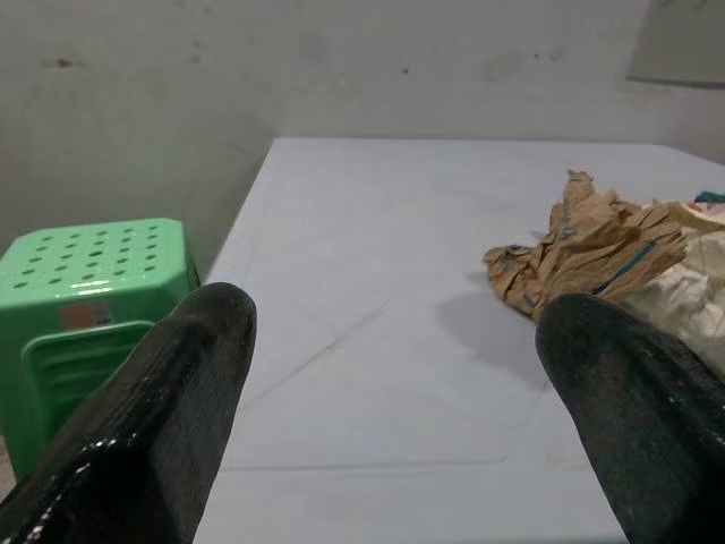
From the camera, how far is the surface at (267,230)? 43.8 cm from the camera.
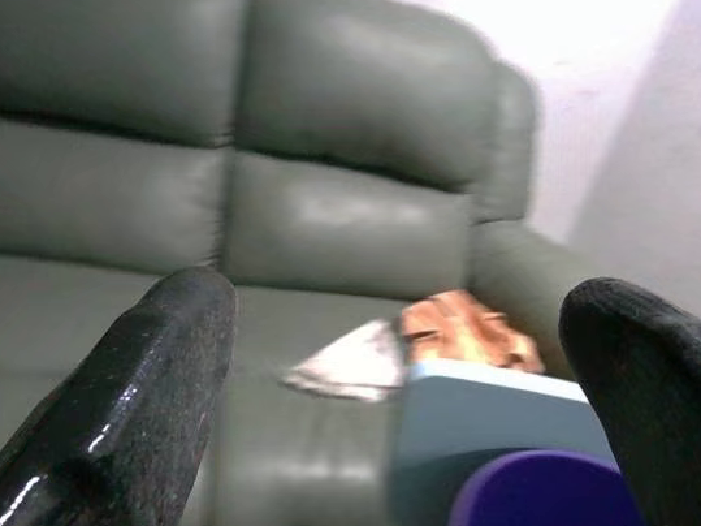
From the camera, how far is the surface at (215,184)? 96.9 cm from the camera.
